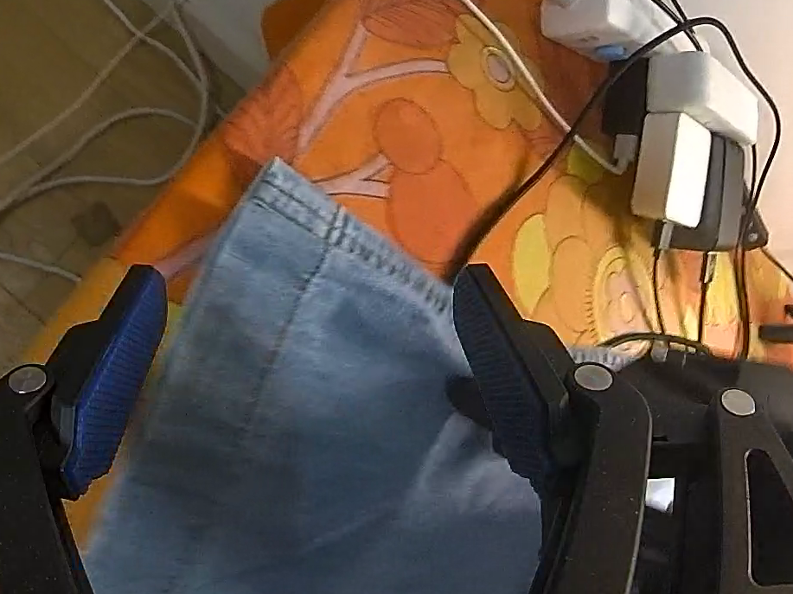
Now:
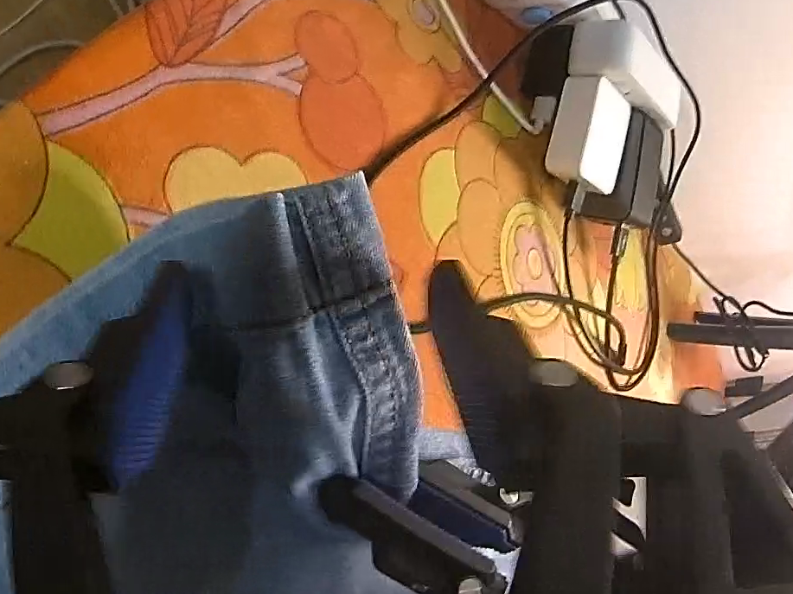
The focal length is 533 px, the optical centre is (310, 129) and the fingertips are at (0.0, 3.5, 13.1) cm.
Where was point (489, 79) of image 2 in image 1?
[572, 131]
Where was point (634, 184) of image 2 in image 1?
[719, 211]
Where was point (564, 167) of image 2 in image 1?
[650, 210]
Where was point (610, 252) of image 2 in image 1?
[699, 276]
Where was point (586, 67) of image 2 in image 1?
[664, 104]
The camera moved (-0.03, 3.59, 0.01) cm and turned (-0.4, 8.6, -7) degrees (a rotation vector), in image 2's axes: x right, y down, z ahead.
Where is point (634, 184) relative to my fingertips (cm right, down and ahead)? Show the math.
In image 1: (719, 211)
Lens distortion: too large to triangulate
Depth: about 24.9 cm
Right of the camera: about 17.5 cm
Down from the camera: about 3.0 cm
From the fingertips = (right, down, depth) - fingertips = (17.5, 3.0, 24.9) - (0.0, 3.5, 13.1) = (17.5, -0.5, 11.8) cm
Is that point where the fingertips would close? no
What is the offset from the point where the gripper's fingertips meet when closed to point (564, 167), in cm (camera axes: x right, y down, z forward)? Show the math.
In image 1: (650, 210)
Lens distortion: too large to triangulate
Depth: about 23.9 cm
Right of the camera: about 12.4 cm
Down from the camera: about 1.8 cm
From the fingertips = (right, down, depth) - fingertips = (12.4, 1.8, 23.9) - (0.0, 3.5, 13.1) = (12.4, -1.7, 10.8) cm
Is that point where the fingertips would close? no
